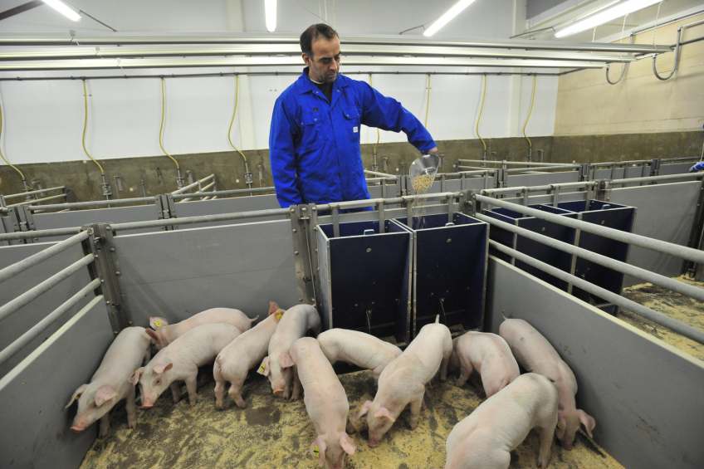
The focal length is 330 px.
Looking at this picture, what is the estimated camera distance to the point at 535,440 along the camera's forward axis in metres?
1.34

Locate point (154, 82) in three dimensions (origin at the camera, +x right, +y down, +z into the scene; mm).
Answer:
(-3069, -2365, 5129)

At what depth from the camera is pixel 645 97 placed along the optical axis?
4.92m

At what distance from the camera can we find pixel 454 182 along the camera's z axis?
12.9 ft

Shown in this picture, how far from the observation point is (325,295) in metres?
1.85

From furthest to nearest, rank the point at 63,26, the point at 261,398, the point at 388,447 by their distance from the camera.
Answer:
the point at 63,26, the point at 261,398, the point at 388,447

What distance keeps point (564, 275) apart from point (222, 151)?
211 inches

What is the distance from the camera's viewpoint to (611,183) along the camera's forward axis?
228 cm

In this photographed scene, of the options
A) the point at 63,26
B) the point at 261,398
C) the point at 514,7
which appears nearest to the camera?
the point at 261,398

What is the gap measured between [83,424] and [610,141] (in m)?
6.99

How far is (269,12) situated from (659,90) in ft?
17.9

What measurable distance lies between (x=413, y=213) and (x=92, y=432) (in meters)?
1.94

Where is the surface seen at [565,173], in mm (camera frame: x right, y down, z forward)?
(2586, -743, 3986)

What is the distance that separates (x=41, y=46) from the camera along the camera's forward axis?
300cm

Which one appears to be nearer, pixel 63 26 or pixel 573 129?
pixel 63 26

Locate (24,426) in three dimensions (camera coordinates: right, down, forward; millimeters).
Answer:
(-1089, 638, 1096)

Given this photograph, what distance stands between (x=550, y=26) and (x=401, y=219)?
5468 millimetres

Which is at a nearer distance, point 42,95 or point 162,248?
point 162,248

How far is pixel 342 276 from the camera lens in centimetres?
173

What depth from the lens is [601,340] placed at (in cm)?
123

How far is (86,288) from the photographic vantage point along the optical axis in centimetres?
159

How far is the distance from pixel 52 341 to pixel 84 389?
0.82 feet

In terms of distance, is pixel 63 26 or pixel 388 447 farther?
pixel 63 26
